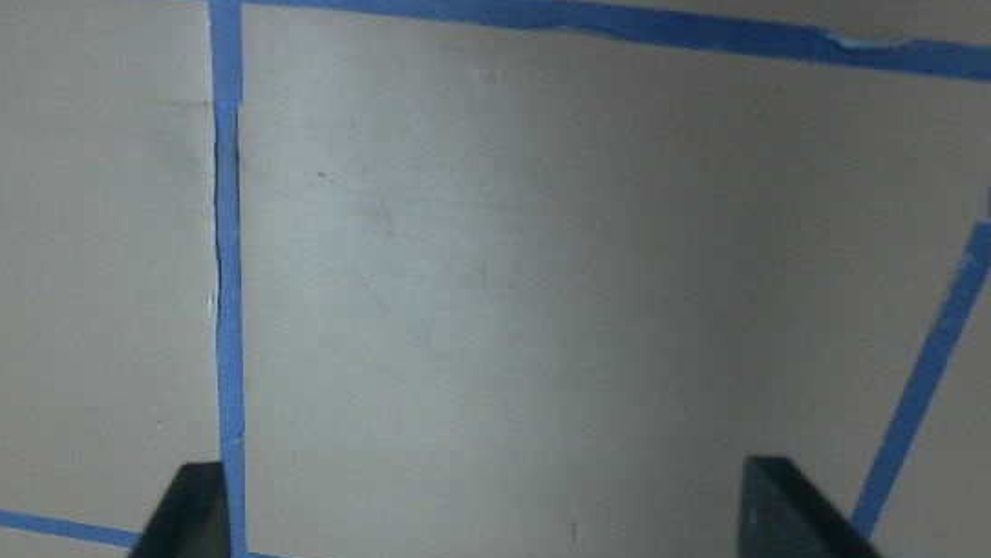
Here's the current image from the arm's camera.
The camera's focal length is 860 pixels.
How far should the hand move laterally to line up with the blue tape grid @ [940, 346]? Use inches.
6.1in to the right

If we only count the gripper's forward direction, how far is the blue tape grid @ [940, 346] from the fingertips? Use inches.
4.8in

